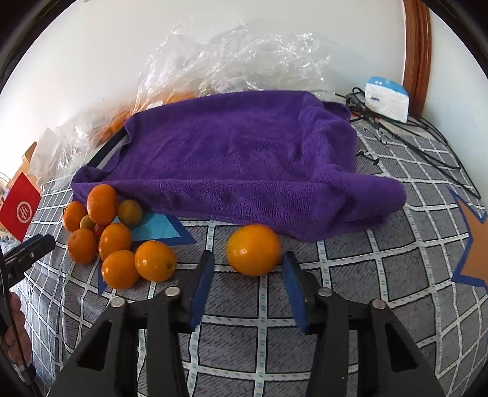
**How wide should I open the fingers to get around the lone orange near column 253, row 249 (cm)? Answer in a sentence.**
From the image, the width of the lone orange near column 253, row 249 is estimated at 3.5 centimeters.

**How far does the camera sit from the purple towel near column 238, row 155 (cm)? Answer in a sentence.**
In this image, the depth of the purple towel near column 238, row 155 is roughly 19.7 centimeters.

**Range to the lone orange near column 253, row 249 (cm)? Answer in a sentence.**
Seen from the camera, the lone orange near column 253, row 249 lies at a depth of 10.8 centimeters.

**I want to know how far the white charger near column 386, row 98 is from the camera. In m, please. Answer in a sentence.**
From the viewpoint of this photo, the white charger near column 386, row 98 is 0.221 meters away.

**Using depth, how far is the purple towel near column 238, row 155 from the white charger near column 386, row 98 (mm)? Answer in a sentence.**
Taking depth into account, the purple towel near column 238, row 155 and the white charger near column 386, row 98 are 291 millimeters apart.

